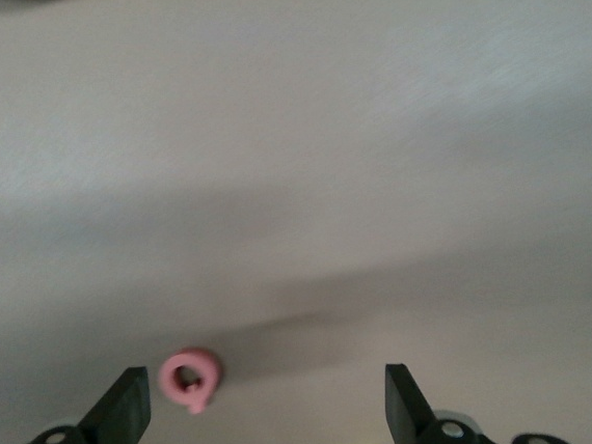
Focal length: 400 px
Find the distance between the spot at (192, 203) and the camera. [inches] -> 8.8 in
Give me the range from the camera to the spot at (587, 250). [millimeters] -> 222 mm
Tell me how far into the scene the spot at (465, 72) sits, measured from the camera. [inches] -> 8.2 in
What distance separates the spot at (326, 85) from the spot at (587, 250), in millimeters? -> 171 mm
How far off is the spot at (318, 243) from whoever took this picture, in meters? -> 0.225 m
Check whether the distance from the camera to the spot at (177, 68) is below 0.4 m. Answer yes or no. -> yes
